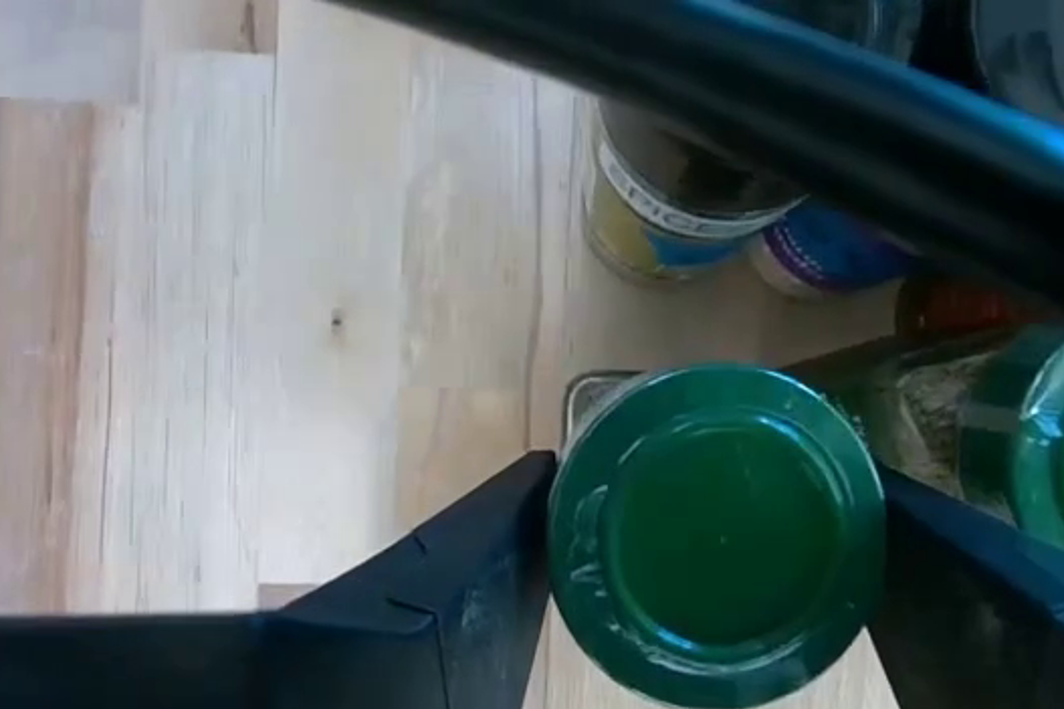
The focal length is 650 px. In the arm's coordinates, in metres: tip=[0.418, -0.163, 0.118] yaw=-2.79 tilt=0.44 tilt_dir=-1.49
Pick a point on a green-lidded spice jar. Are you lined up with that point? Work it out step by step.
Green-lidded spice jar: pixel (717, 530)
Spot straight below the gripper: (695, 475)
Offset right in the picture ≈ -0.004 m
Offset up in the picture ≈ -0.004 m
Picture right, in the arm's axes = (cos(yaw), sin(yaw)) = (cos(-2.79), sin(-2.79)) = (-0.939, -0.344)
Picture up, in the arm's axes = (-sin(yaw), cos(yaw)) = (0.344, -0.939)
Move = offset right · picture right + offset up · picture up = -0.004 · (-0.939, -0.344) + (-0.004) · (0.344, -0.939) = (0.002, 0.005) m
New position = tip + move = (0.418, -0.163) + (0.002, 0.005) = (0.420, -0.158) m
Length of the move = √(0.002² + 0.005²) = 0.005 m
Lined up (within 0.02 m)? 0.005 < 0.02, so yes
